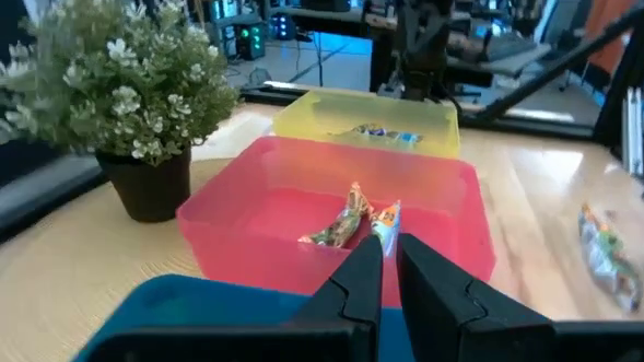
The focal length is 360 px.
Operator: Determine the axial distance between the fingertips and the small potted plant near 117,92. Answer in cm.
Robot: 19.0
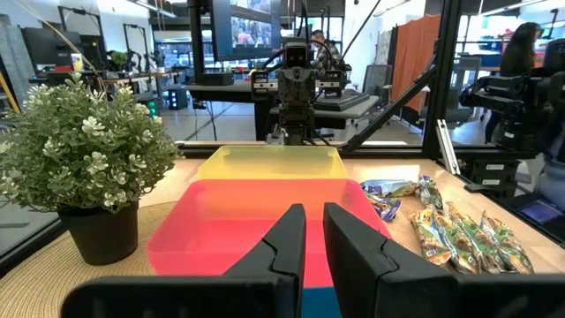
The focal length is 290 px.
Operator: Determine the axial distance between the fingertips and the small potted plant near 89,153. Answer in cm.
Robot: 18.5
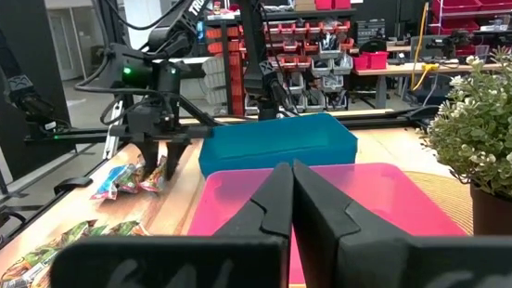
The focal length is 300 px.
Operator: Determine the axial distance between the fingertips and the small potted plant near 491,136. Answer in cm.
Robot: 15.5
